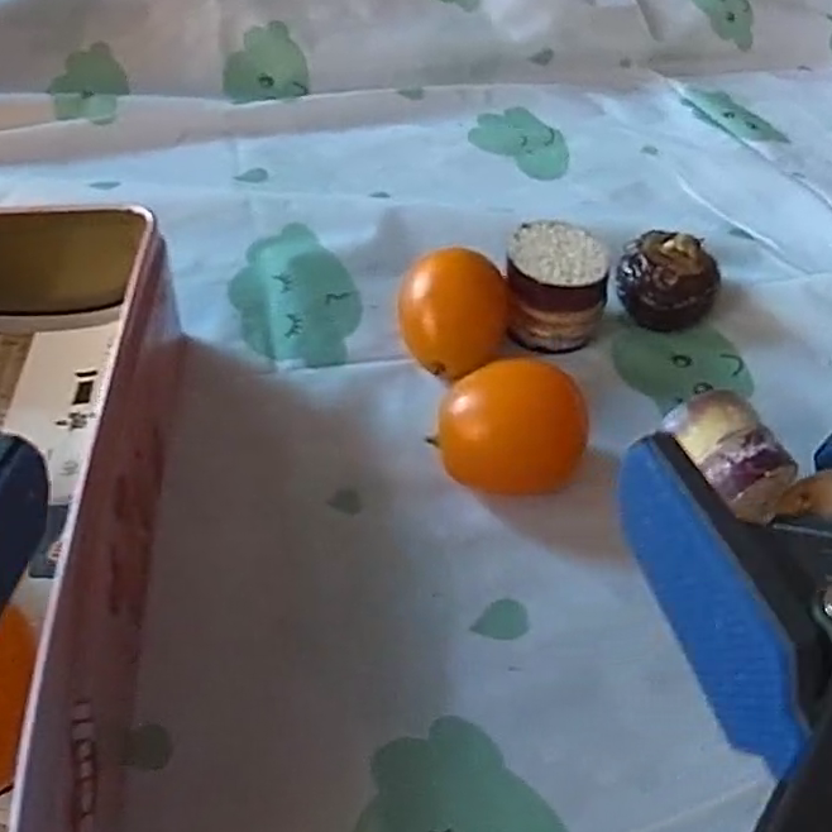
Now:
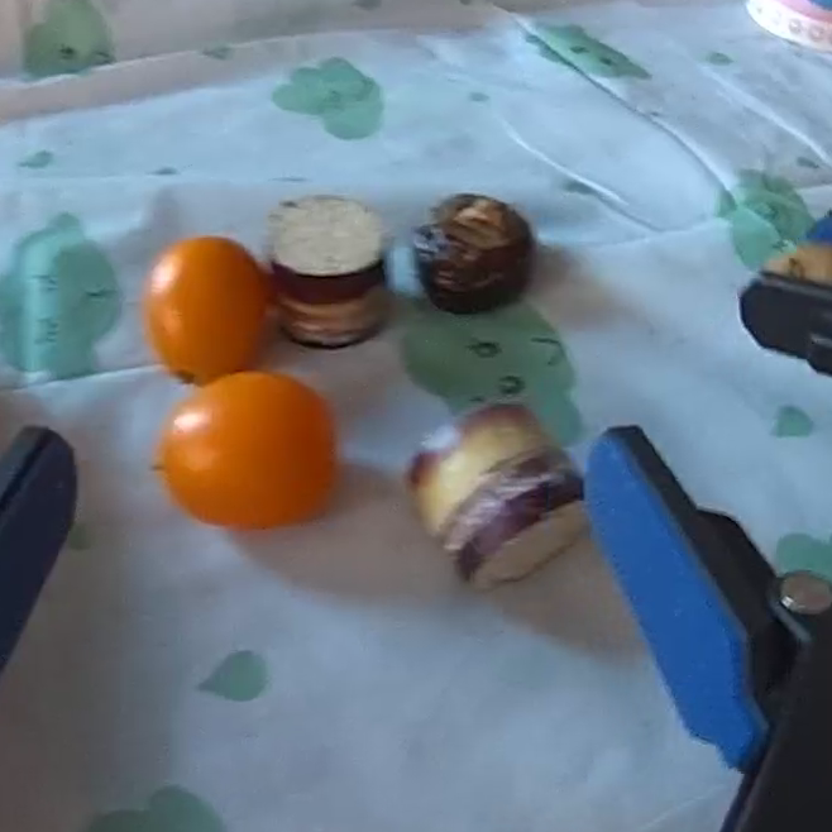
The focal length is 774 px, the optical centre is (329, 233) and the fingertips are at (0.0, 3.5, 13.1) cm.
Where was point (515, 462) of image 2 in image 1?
[742, 433]
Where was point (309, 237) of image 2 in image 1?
[545, 254]
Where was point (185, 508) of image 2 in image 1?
[451, 477]
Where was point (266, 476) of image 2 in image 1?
[527, 449]
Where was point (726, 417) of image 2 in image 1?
out of view
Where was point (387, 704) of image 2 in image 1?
[633, 644]
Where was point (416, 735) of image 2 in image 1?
[658, 669]
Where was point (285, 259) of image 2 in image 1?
[528, 271]
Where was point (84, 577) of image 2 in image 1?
[359, 535]
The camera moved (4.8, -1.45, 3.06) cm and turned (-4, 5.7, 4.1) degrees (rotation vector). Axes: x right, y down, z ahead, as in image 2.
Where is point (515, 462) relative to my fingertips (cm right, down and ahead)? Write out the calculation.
Same point in image 1: (742, 433)
Lens distortion: too large to triangulate
Depth by eye ~ 14.2 cm
Right of the camera ~ 3.6 cm
Down from the camera ~ 4.4 cm
Offset = (right, down, depth) - fingertips = (3.6, 4.4, 14.2) - (0.0, 3.5, 13.1) = (3.6, 0.9, 1.1) cm
Between the fingers? maybe
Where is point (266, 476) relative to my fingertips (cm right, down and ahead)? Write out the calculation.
Same point in image 1: (527, 449)
Lens distortion: too large to triangulate
Depth by eye ~ 15.3 cm
Right of the camera ~ -1.3 cm
Down from the camera ~ 5.0 cm
Offset = (right, down, depth) - fingertips = (-1.3, 5.0, 15.3) - (0.0, 3.5, 13.1) = (-1.3, 1.5, 2.2) cm
Between the fingers? no
